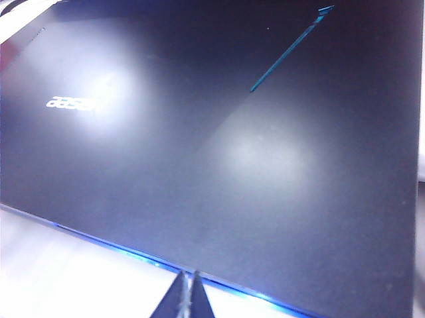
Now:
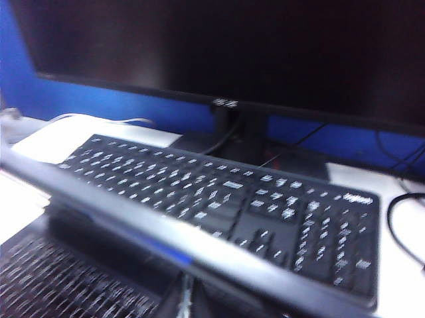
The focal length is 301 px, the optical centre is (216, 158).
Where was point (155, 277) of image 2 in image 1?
out of view
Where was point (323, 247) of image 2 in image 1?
out of view
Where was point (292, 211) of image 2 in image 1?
out of view
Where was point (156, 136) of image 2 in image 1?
out of view
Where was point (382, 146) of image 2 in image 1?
out of view
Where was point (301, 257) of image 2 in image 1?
out of view
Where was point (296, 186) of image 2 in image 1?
out of view
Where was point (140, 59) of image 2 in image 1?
out of view
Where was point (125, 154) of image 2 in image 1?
out of view
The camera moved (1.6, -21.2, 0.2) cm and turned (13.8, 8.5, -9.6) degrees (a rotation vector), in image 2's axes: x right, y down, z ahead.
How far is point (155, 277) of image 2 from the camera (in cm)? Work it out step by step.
In image 1: out of view, so can't triangulate
Depth ≈ 30.4 cm
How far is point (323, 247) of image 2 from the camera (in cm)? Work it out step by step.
In image 1: out of view, so can't triangulate
Depth ≈ 31.9 cm
